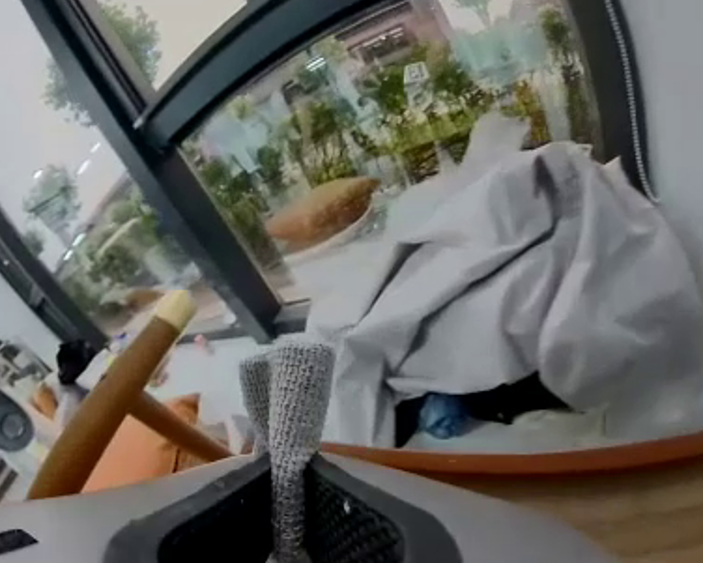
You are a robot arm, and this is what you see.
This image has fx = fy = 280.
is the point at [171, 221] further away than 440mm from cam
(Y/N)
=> Y
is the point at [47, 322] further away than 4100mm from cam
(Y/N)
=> N
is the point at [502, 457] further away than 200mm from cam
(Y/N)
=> N
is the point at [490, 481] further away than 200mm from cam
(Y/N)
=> N
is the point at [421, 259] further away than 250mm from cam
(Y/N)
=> Y
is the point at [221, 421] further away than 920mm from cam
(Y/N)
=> N
